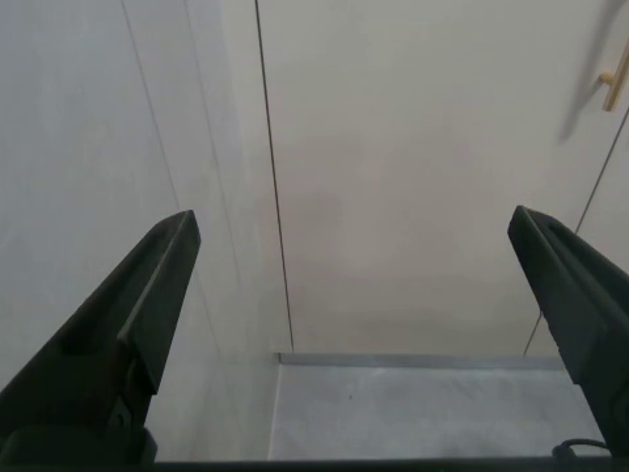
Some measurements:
Query: Which has more distance from the camera: the spot at pixel column 543, row 121 or the spot at pixel column 371, row 234?
Result: The spot at pixel column 371, row 234, I'd say.
Query: Estimate the true distance between the spot at pixel column 1, row 102 and the spot at pixel column 371, row 234.
Result: It's about 451 mm.
Query: How long would a straight line from the spot at pixel column 74, row 109 to the spot at pixel column 138, row 137 be?
Result: It's about 51 mm.
Query: Which one is farther, camera-wise: the spot at pixel column 355, row 165 or the spot at pixel column 454, row 405?
Result: The spot at pixel column 454, row 405 is the farther one.
